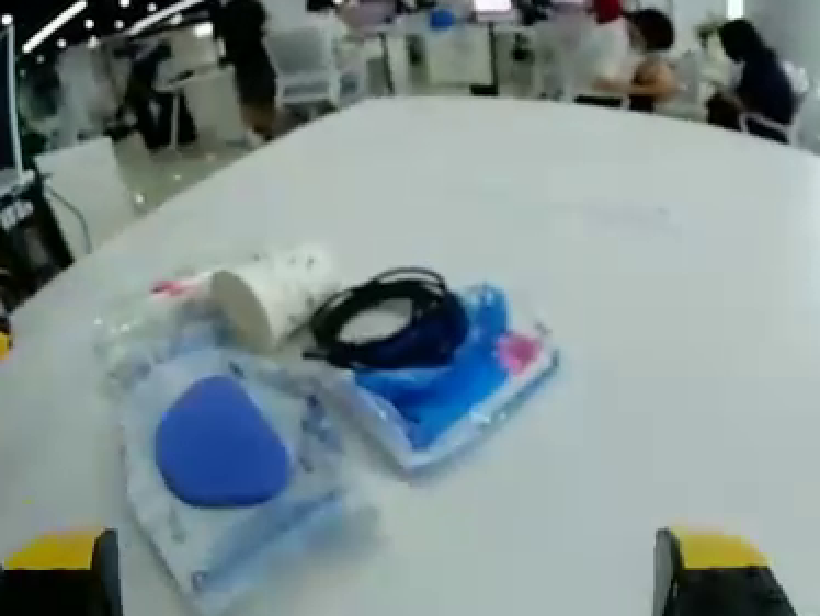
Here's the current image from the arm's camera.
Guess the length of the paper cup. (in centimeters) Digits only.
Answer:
9
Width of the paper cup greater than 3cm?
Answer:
yes
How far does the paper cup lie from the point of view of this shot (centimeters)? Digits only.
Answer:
31
